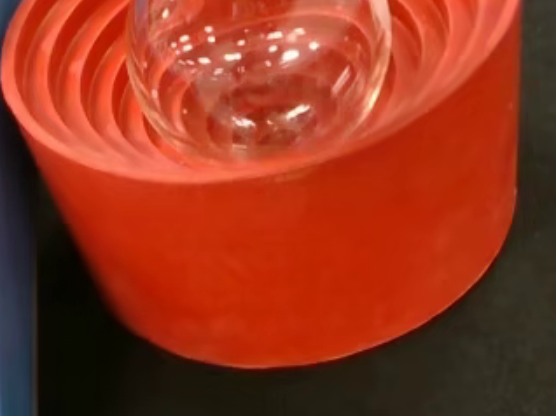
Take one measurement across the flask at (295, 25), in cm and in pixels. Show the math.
Real size ≈ 4.7 cm
Endpoints: (128, 25), (389, 25)
Size in the image = 389 - 128 = 261 px
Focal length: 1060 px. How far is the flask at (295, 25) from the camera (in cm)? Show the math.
Distance = focal length * real size / size in the image = 1060 * 4.7 / 261 = 19.1 cm
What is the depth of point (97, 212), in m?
0.186
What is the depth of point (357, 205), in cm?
17.2
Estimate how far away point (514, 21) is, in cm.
17.5
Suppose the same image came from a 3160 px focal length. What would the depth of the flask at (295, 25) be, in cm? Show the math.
Distance = focal length * real size / size in the image = 3160 * 4.7 / 261 = 56.9 cm
